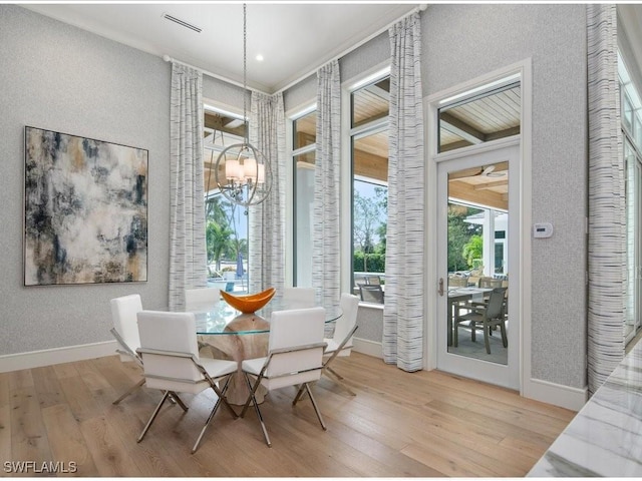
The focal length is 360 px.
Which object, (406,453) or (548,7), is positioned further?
(548,7)

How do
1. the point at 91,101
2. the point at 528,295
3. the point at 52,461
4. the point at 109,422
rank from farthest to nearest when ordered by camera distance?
the point at 91,101 > the point at 528,295 > the point at 109,422 > the point at 52,461

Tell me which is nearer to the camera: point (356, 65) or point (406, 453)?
point (406, 453)

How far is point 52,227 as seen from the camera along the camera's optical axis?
3.95 metres

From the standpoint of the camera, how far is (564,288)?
9.43ft

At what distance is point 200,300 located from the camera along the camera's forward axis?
384cm

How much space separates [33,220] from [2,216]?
25 centimetres

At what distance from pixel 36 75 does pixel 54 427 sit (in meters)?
3.60

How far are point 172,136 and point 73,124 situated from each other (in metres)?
1.09

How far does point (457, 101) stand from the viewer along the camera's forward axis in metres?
3.75

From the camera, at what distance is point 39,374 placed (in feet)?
11.9

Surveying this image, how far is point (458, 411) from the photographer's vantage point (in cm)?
279

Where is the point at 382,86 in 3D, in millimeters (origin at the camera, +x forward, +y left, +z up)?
(4527, -773, 1930)

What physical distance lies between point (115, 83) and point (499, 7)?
4298 mm

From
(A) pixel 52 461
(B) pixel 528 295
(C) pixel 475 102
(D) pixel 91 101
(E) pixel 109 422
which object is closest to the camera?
(A) pixel 52 461

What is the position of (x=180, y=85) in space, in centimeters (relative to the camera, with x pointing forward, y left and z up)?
(487, 190, 209)

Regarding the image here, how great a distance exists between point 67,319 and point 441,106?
15.6 ft

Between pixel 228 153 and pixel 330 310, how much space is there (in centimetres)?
348

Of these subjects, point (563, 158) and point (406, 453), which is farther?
point (563, 158)

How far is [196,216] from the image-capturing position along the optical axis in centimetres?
496

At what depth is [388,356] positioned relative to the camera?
3996 millimetres

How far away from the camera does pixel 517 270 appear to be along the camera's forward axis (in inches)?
129

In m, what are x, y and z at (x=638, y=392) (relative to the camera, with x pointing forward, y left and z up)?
(0.82, -0.72, -0.35)
